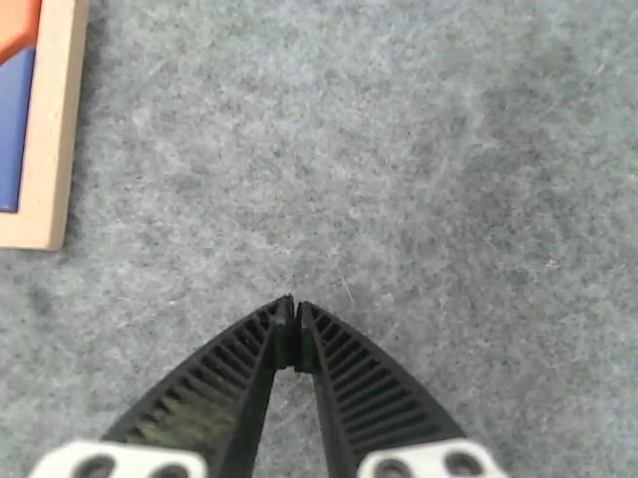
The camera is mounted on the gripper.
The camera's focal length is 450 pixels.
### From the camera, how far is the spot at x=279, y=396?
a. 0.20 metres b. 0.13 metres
b.

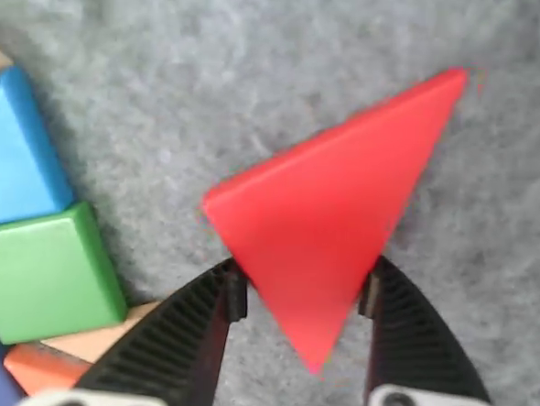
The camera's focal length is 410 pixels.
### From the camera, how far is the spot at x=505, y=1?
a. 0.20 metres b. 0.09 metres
b.

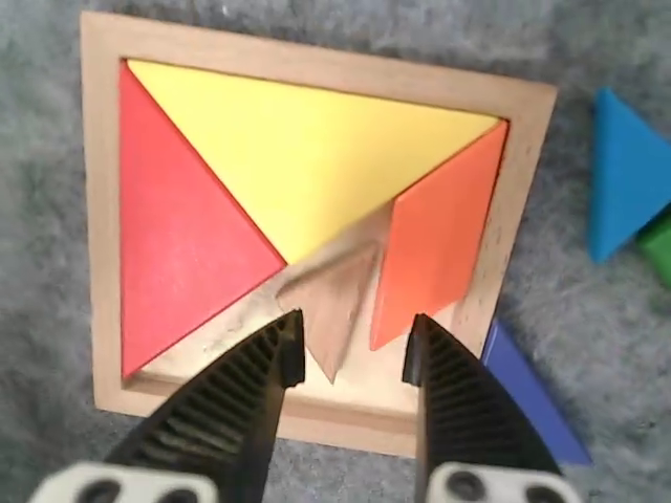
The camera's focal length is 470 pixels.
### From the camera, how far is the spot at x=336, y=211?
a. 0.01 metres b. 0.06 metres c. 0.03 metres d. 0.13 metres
d.

